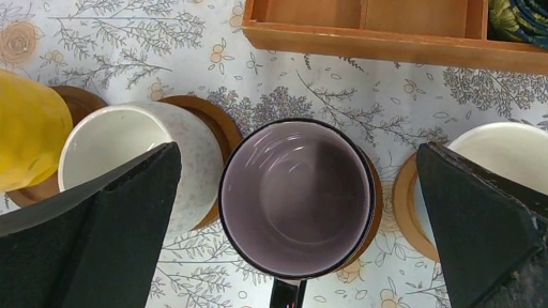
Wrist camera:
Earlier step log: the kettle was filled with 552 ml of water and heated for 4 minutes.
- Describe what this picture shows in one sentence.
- Several cups, including a purple-grey one, a white one and a yellow one, sit on round wooden coasters on a floral-patterned surface, with a wooden tray at the top and dark gripper fingers at the sides.
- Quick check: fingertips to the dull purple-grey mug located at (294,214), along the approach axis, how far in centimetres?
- 5.4 cm.
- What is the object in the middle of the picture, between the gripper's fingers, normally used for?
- It is normally used for holding drinks.
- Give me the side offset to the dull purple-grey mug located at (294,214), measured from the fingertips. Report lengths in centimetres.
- 0.4 cm left.
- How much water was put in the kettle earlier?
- 552 ml
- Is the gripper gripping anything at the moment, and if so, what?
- No, its fingers are open and it doesn't appear to be gripping anything.
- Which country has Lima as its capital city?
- Peru
